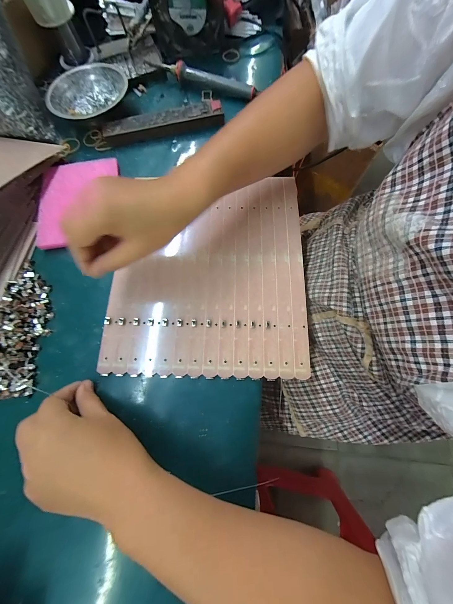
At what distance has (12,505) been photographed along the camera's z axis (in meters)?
0.237

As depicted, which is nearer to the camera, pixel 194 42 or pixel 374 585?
pixel 374 585

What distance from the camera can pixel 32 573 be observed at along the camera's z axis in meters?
0.220

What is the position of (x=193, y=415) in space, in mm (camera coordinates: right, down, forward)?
(-36, 124, 256)

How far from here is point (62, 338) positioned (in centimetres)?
28.4

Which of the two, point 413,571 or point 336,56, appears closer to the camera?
point 413,571

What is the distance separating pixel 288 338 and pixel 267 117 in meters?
0.238

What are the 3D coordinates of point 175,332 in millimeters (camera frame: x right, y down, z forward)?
(-60, 36, 276)

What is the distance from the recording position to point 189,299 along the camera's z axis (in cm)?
29.0

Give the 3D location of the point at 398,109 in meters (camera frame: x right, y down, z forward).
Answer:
(0.162, -0.182, 0.221)

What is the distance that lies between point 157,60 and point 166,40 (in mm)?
34

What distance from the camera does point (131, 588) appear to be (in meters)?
0.222

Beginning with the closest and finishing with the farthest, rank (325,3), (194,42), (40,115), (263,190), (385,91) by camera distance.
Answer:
1. (385,91)
2. (263,190)
3. (40,115)
4. (194,42)
5. (325,3)

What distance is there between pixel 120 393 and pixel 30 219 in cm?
28.0

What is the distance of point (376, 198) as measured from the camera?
0.754 feet

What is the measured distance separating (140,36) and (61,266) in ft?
1.488

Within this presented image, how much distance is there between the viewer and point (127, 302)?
28.7 cm

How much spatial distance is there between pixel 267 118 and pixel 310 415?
36.3 centimetres

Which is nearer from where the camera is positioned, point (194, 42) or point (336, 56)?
point (336, 56)

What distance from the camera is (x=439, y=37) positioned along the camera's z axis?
169 mm

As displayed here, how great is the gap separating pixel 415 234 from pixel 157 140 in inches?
15.33

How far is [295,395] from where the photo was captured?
1.076ft

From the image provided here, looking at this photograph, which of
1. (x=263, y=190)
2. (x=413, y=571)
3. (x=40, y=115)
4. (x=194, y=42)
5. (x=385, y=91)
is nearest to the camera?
(x=413, y=571)
